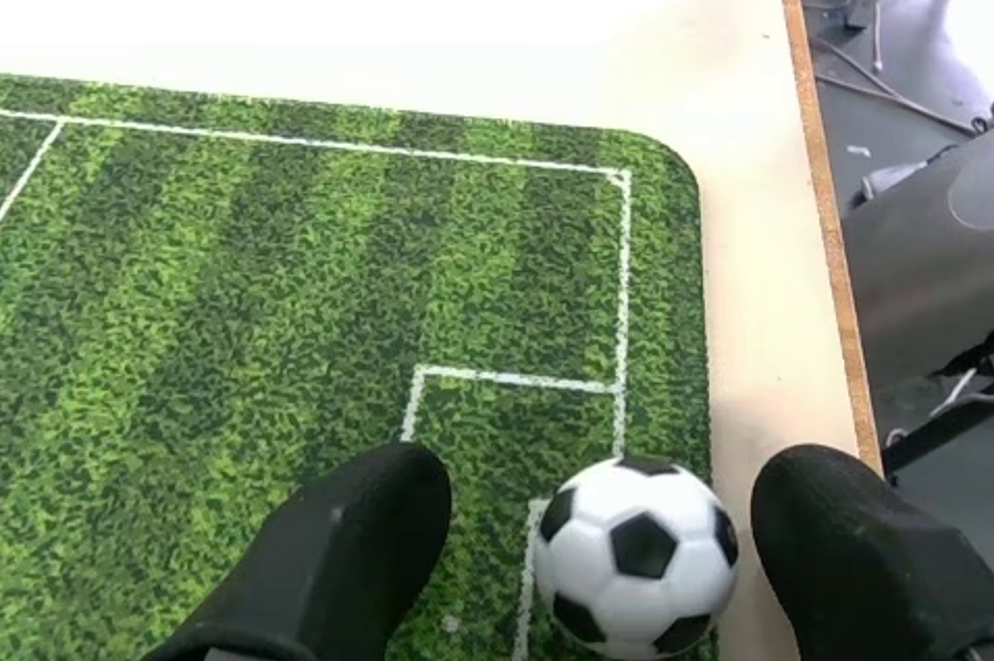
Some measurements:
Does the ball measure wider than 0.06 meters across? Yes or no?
no
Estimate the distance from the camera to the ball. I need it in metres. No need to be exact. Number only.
0.09
